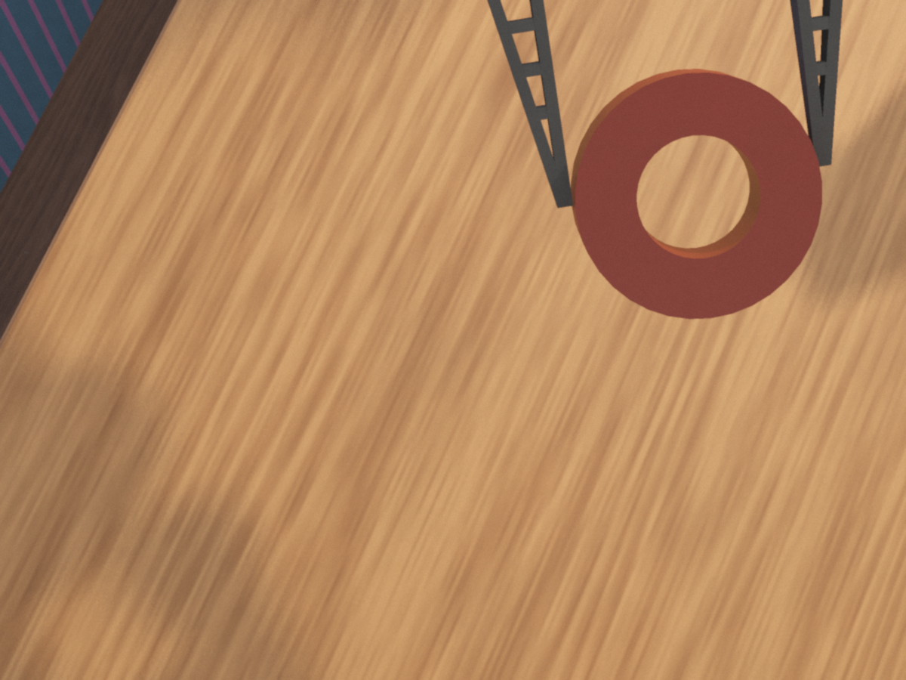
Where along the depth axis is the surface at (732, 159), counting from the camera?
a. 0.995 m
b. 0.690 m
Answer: b
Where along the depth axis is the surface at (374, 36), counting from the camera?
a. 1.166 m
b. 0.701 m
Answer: b
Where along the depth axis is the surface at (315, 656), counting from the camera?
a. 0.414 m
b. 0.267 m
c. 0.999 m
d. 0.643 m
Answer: d
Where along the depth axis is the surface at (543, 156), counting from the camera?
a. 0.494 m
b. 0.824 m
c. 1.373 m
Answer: a
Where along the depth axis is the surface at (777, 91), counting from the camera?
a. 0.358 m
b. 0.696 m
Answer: b
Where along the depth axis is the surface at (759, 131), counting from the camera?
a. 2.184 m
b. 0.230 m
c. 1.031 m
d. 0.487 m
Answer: d
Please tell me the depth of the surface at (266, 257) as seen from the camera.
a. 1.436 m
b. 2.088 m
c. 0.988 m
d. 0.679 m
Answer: d
